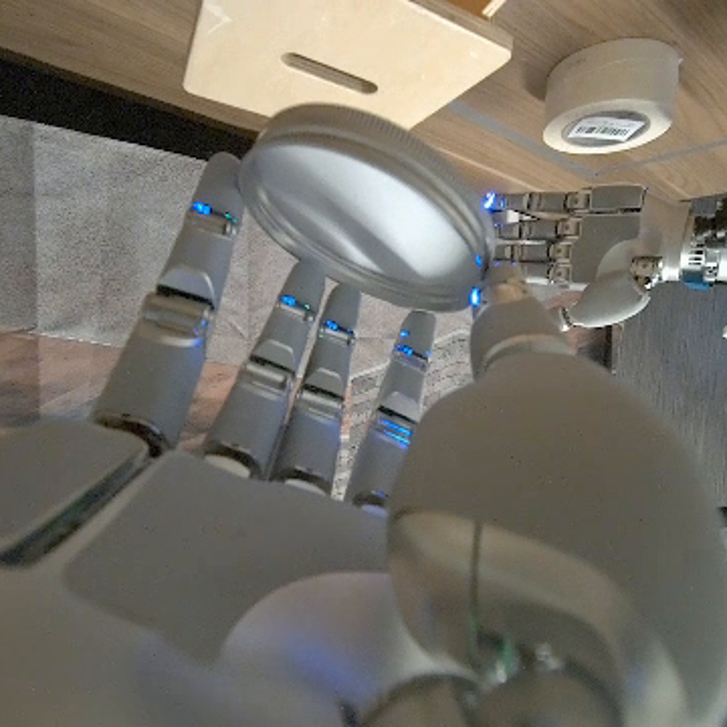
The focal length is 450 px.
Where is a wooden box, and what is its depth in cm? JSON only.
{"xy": [342, 49], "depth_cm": 23.6}
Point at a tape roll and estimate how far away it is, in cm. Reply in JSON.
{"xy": [614, 91], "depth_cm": 39.4}
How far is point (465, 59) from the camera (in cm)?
24.2
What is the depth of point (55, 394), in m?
0.471
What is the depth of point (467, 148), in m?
0.623
